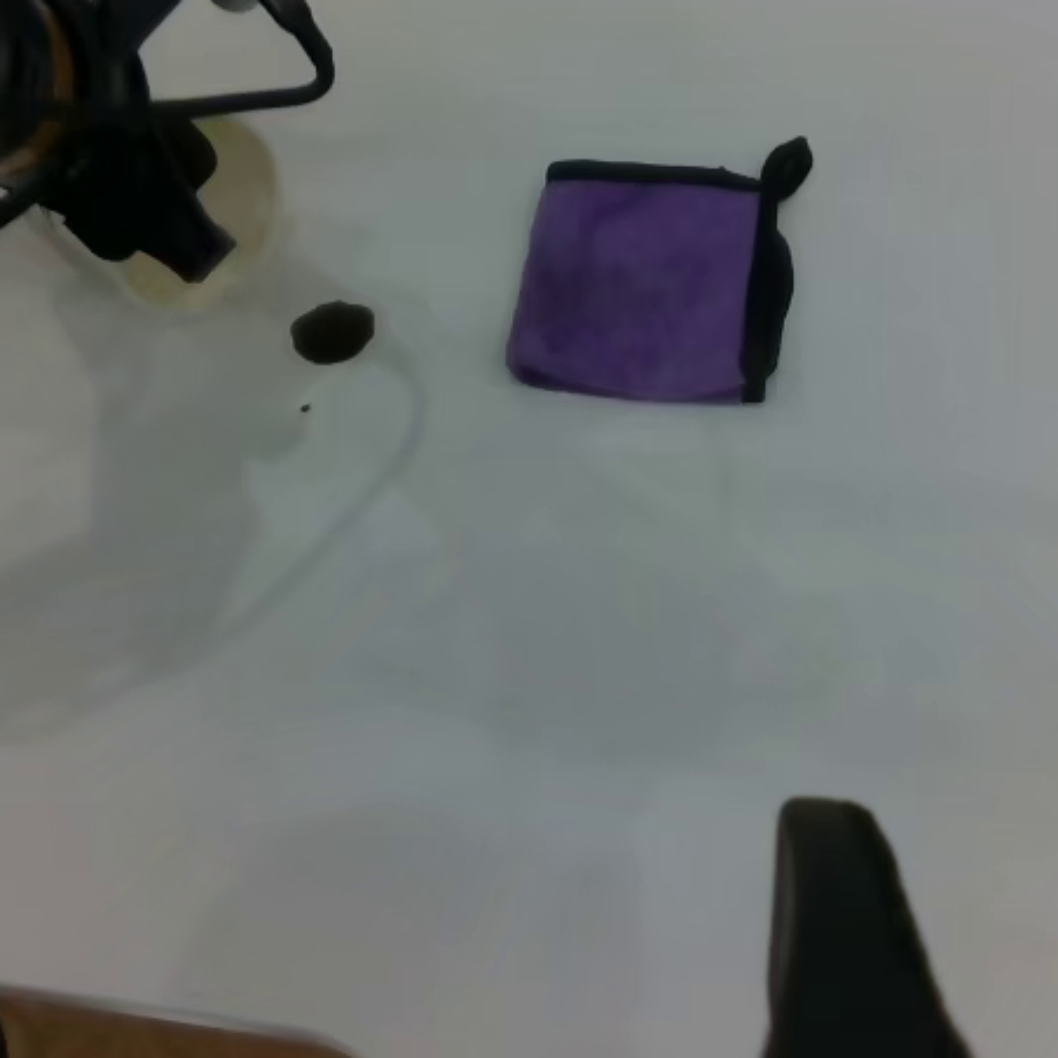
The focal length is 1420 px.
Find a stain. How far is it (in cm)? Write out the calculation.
Location: (335, 335)
Edges: (291, 332), (373, 332)
Apparent span = 373 - 291 = 82 px
Physical span ≈ 3.5 cm
Depth = focal length * physical span / apparent span = 1420 * 3.5 / 82 = 60.6 cm
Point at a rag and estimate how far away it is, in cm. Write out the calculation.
Location: (647, 286)
Edges: (529, 241), (793, 280)
Apparent span = sqrt((793 - 529)^2 + (280 - 241)^2) = 267 px
Physical span ≈ 11.4 cm
Depth = focal length * physical span / apparent span = 1420 * 11.4 / 267 = 60.6 cm
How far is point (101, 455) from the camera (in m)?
0.584
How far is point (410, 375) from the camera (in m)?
0.593
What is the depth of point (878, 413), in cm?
56.5
